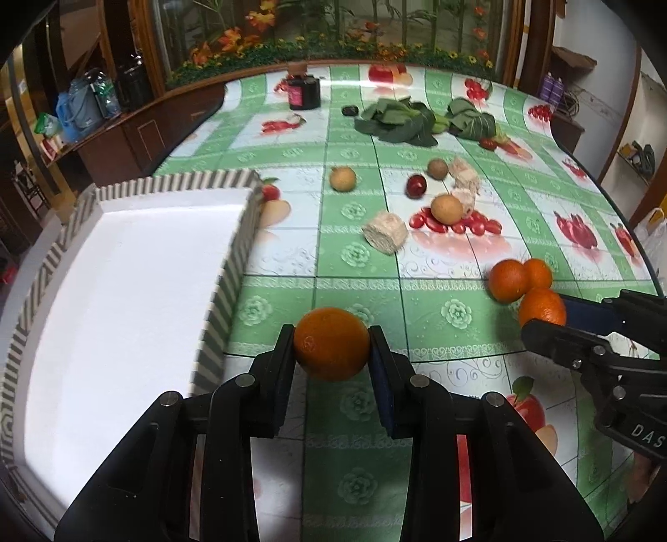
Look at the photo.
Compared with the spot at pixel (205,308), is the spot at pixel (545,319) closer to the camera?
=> Yes
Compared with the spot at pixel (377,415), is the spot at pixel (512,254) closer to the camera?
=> No
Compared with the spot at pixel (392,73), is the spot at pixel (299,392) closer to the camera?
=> Yes
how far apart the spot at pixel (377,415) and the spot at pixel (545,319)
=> I'd say 10.7 cm.
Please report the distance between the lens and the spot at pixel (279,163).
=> I'd say 26.9 cm.
